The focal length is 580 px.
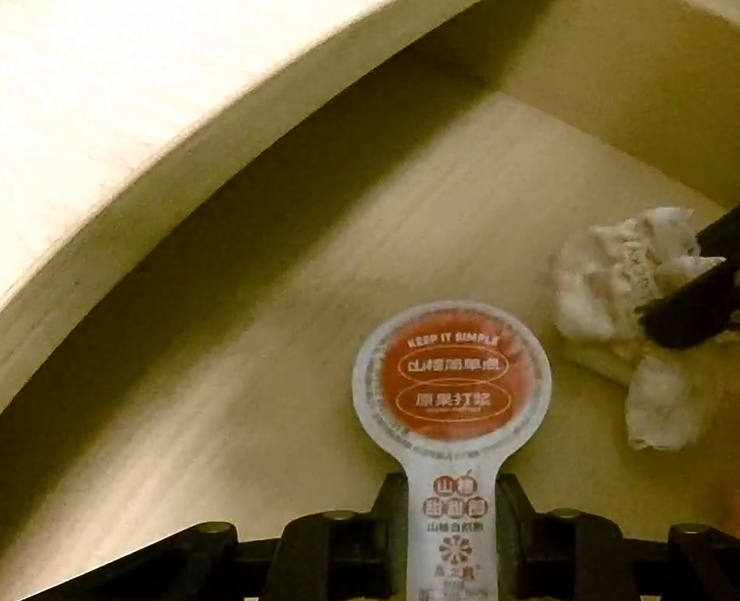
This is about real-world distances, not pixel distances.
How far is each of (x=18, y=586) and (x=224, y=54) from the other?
195mm

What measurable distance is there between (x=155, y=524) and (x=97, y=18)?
18.0 cm

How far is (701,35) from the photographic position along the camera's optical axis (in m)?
0.236

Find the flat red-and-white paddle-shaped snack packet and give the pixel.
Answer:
[452, 397]

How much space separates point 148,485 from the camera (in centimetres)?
19.2

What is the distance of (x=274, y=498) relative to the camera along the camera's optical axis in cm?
18.7

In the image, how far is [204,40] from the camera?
0.509 feet

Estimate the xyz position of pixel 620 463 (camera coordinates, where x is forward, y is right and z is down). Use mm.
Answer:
(189, 89, 58)

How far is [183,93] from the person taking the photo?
14.0 cm

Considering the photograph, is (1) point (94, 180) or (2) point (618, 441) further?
(2) point (618, 441)

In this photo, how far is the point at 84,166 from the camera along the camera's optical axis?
12.6 centimetres

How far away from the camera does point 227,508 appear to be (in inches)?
7.32

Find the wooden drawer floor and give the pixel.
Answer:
(323, 320)

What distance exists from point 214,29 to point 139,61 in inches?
0.97

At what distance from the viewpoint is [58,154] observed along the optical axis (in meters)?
0.130

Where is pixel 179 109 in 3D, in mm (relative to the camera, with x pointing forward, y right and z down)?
(135, -49, -48)

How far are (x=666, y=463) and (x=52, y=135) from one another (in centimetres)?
22.7
